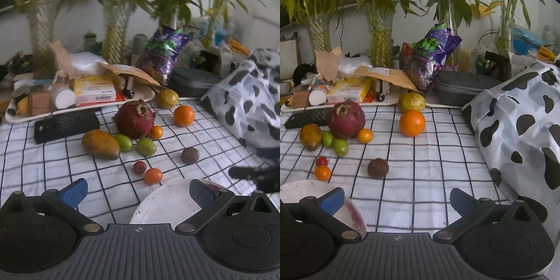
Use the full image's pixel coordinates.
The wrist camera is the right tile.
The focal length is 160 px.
In reality, the dark passion fruit located at (378,168) is 0.035 m wide.
The red pomegranate located at (347,121) appears at a camera distance of 0.284 m.
